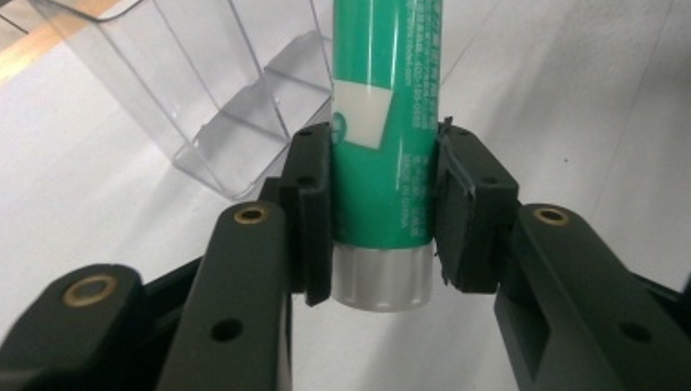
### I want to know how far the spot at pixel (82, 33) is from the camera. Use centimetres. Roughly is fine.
14 cm.

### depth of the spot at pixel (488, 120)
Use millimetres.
200 mm.

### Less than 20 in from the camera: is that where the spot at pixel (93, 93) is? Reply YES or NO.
YES.

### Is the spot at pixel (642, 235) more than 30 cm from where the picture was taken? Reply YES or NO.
NO.

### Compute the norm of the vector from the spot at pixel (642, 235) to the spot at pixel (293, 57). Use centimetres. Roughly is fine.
17 cm.

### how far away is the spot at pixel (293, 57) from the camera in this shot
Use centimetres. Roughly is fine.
19 cm.

